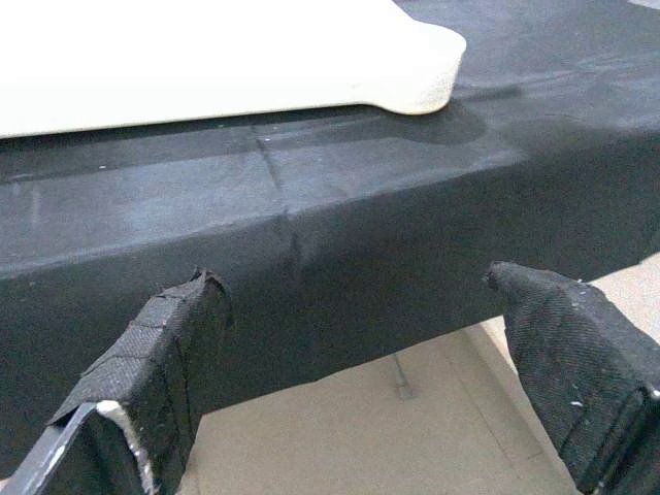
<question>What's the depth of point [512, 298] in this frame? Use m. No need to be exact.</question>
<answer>About 0.10 m</answer>
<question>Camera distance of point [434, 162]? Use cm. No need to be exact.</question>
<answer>About 24 cm</answer>
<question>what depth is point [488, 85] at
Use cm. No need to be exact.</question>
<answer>About 31 cm</answer>
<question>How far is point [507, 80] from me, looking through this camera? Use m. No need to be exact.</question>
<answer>About 0.31 m</answer>
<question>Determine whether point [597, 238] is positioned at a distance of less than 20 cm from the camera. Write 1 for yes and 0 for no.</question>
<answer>0</answer>
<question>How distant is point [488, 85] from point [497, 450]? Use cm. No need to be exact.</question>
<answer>About 71 cm</answer>
